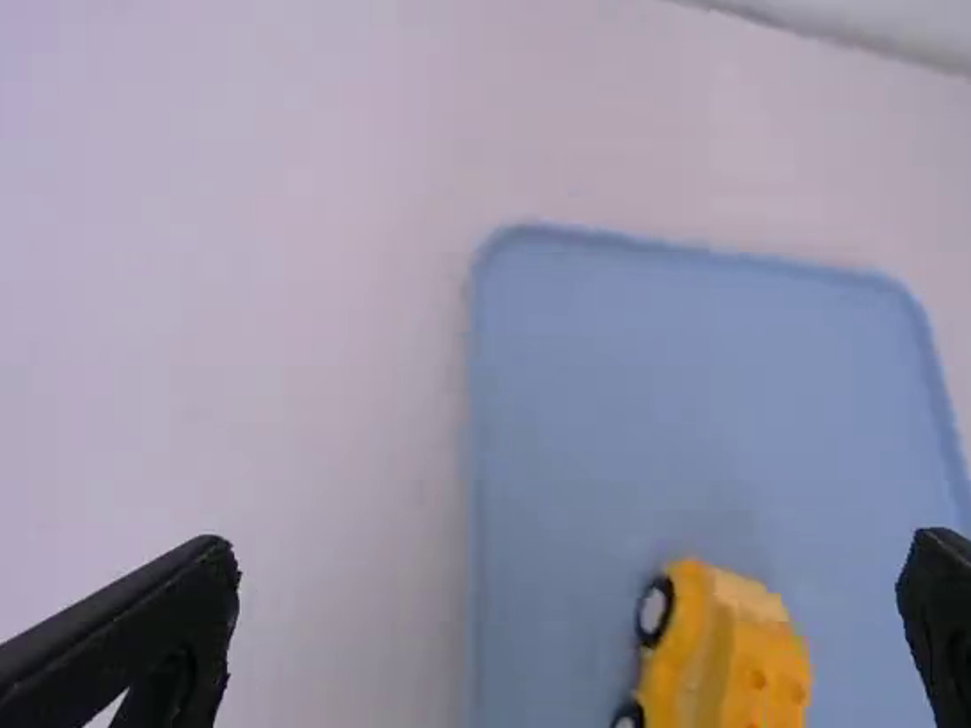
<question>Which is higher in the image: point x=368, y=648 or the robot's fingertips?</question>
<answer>the robot's fingertips</answer>
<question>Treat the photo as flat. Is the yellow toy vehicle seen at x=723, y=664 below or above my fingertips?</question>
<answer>below</answer>
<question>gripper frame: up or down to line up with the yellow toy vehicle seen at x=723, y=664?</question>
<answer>down</answer>
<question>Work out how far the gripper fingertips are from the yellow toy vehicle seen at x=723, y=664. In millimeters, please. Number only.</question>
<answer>180</answer>
